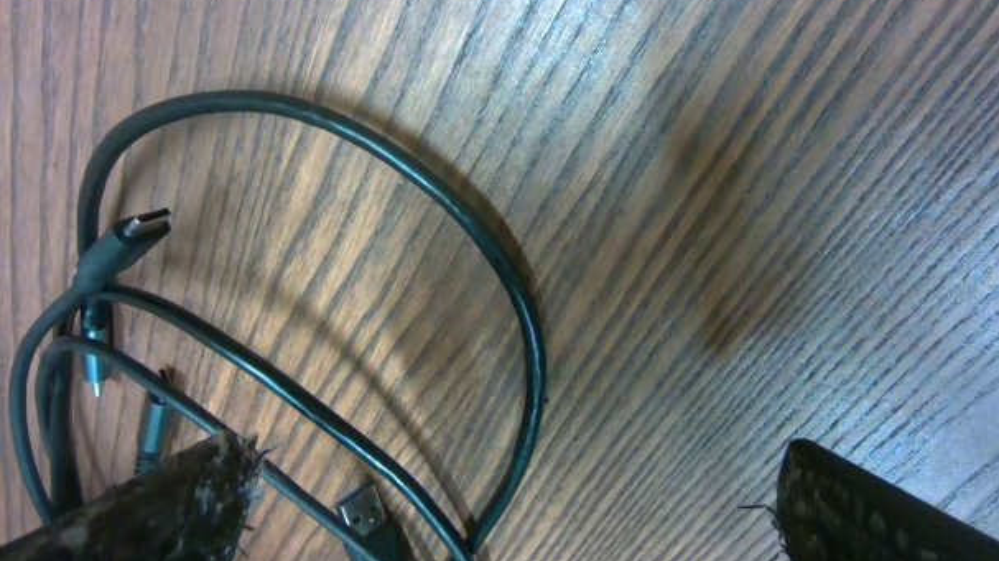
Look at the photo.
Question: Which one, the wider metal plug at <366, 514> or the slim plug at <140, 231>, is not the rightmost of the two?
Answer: the slim plug

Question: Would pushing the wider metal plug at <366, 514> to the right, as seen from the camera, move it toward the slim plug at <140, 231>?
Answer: no

